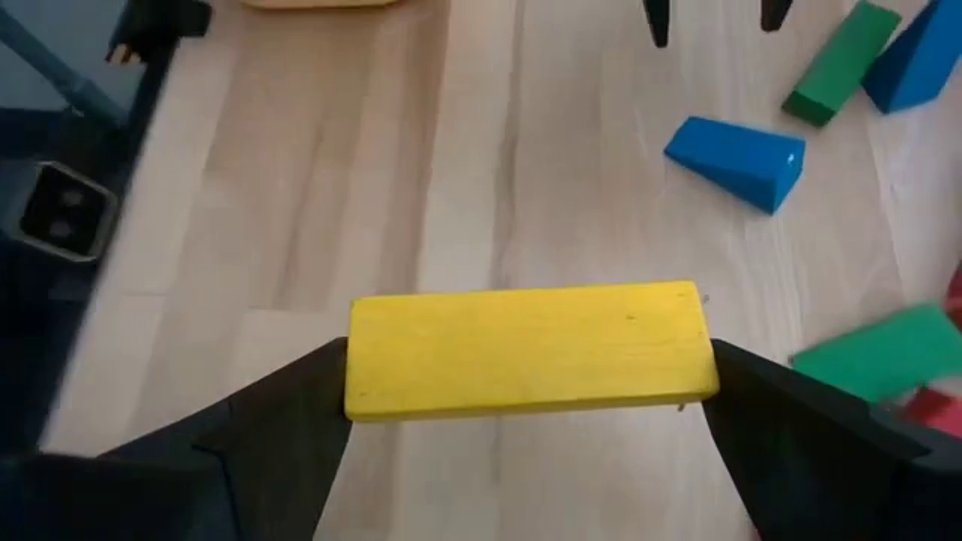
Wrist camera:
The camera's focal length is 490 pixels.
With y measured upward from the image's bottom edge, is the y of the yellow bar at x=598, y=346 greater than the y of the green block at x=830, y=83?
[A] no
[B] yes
A
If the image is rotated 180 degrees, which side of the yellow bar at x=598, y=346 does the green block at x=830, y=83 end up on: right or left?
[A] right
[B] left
B
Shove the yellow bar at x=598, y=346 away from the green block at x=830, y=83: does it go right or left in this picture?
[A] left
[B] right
A
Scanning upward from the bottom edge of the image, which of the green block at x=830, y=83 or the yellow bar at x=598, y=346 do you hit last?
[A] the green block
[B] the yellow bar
A
